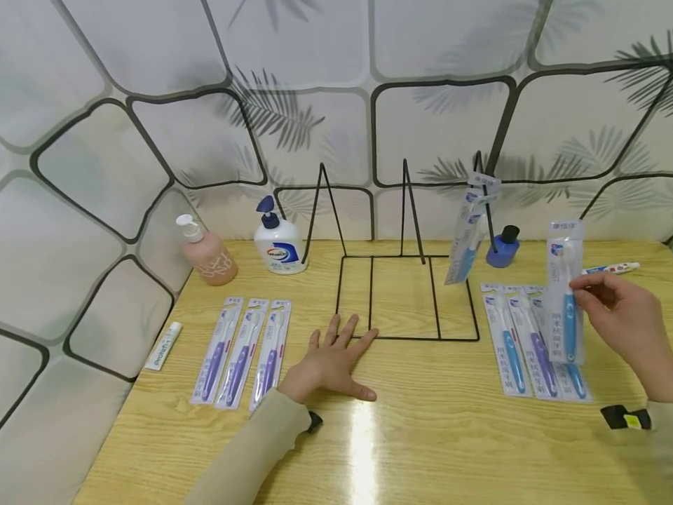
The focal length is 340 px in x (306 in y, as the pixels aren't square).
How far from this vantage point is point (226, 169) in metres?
0.62

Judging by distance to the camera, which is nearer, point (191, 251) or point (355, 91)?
point (355, 91)

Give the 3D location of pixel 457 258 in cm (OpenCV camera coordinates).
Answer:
(18.8, 1.1, 52.6)

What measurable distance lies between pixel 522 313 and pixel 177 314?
2.143ft

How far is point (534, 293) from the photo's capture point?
2.063ft

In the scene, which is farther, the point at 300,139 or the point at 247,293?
the point at 247,293

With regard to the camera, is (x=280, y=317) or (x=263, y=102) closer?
(x=263, y=102)

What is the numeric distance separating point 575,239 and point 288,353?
0.49 metres

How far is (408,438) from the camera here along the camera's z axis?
1.619 ft

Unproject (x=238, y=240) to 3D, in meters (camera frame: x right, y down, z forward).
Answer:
(-0.230, -0.032, 0.790)

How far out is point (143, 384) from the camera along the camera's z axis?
58.0 centimetres

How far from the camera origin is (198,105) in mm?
516

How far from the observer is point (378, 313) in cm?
63.4

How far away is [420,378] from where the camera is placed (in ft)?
1.80

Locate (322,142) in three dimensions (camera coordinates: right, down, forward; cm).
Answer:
(-2.3, -19.4, 53.5)

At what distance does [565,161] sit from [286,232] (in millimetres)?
490

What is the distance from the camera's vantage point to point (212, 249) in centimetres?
64.7

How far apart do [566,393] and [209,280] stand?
67.4 cm

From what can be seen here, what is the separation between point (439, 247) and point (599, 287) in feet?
0.99

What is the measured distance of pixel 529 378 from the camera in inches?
20.81

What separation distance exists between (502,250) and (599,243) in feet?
0.71

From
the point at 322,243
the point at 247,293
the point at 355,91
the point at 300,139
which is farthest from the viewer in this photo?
the point at 322,243

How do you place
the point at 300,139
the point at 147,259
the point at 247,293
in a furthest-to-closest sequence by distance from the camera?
the point at 247,293 > the point at 147,259 > the point at 300,139
